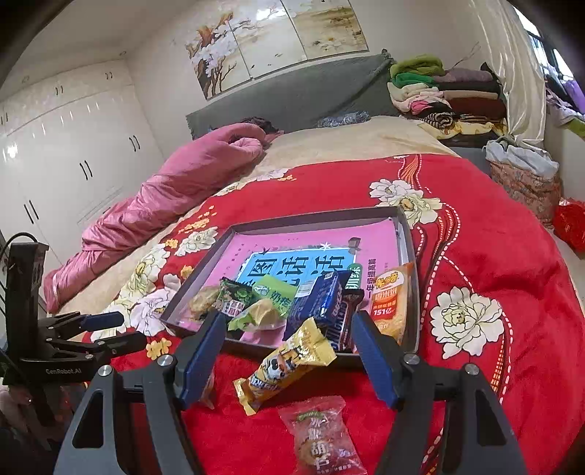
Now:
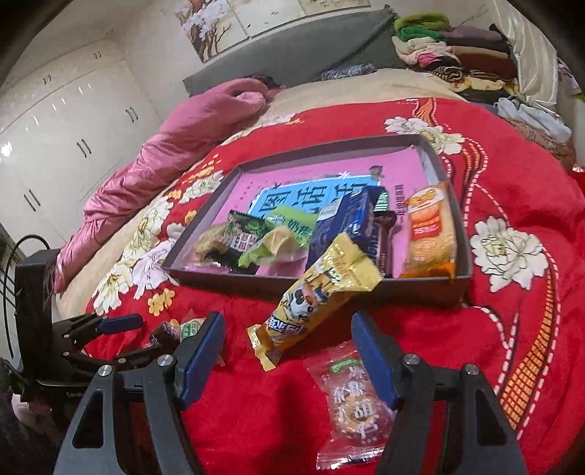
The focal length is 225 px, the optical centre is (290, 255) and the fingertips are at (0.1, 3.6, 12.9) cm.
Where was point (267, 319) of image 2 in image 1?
[249, 376]
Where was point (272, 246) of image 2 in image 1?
[256, 316]
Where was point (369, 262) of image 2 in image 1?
[328, 344]
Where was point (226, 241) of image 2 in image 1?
[218, 306]
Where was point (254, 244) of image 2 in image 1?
[241, 312]
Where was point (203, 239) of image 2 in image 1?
[198, 300]
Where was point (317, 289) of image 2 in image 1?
[288, 361]
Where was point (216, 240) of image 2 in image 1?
[209, 303]
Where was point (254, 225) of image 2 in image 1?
[243, 293]
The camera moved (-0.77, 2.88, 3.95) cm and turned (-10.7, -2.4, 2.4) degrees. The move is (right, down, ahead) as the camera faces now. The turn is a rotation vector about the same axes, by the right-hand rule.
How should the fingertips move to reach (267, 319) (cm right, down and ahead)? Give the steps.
Same point in image 1: (249, 376)
Lens distortion: too large to triangulate
Estimated depth ≈ 17.6 cm
Right of the camera = (x - centre x) × depth / focal length = (267 - 290) × 17.6 / 225 = -1.8 cm
Down from the camera = (y - centre y) × depth / focal length = (319 - 255) × 17.6 / 225 = 5.0 cm
From the fingertips = (right, down, depth) - fingertips = (-1.8, 5.0, 17.6) - (0.1, 3.6, 12.9) = (-1.9, 1.4, 4.7) cm
Between the fingers? no
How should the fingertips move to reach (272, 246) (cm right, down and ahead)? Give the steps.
Same point in image 1: (256, 316)
Lens distortion: too large to triangulate
Estimated depth ≈ 18.9 cm
Right of the camera = (x - centre x) × depth / focal length = (272 - 290) × 18.9 / 225 = -1.5 cm
Down from the camera = (y - centre y) × depth / focal length = (246 - 255) × 18.9 / 225 = -0.8 cm
From the fingertips = (right, down, depth) - fingertips = (-1.5, -0.8, 18.9) - (0.1, 3.6, 12.9) = (-1.6, -4.4, 6.0) cm
Between the fingers? no
